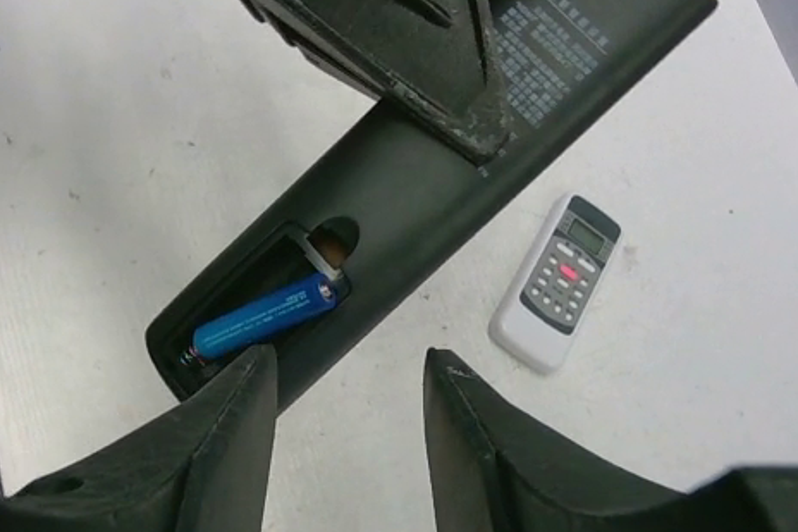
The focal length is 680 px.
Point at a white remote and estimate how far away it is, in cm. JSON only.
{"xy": [542, 310], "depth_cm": 45.3}
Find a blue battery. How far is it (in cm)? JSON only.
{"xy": [305, 298], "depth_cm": 18.0}
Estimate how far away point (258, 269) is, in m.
0.190
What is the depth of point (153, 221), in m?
0.414
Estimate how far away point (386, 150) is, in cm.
18.4
